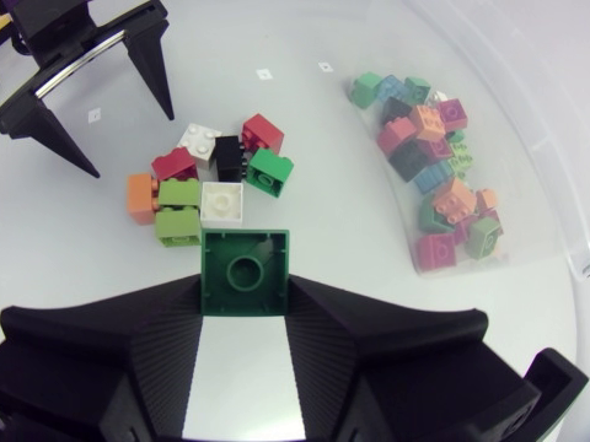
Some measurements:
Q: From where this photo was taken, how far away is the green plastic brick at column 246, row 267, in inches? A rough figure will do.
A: 4
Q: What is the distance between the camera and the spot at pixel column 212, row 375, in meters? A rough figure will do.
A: 0.18
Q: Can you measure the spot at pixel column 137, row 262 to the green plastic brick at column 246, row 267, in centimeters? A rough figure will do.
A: 14
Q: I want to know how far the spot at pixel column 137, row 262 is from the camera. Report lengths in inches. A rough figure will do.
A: 8
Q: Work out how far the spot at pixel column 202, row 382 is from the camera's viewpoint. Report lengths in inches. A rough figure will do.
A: 7
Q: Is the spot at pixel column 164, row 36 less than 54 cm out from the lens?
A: yes
